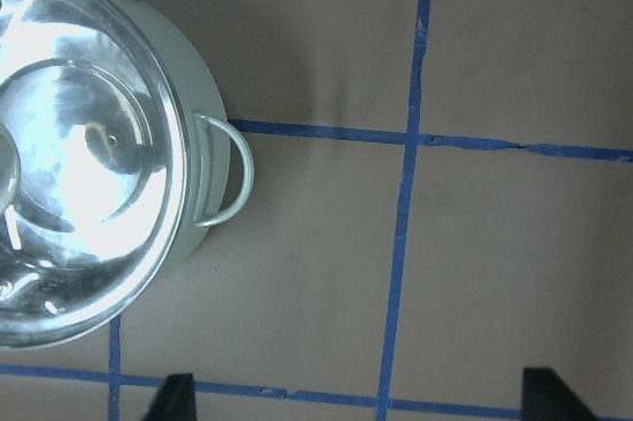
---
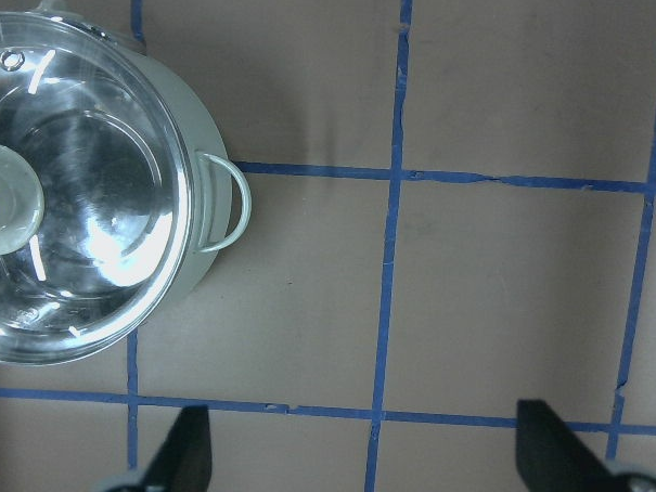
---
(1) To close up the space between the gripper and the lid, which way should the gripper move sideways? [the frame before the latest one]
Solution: Left
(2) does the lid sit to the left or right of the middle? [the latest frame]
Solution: Left
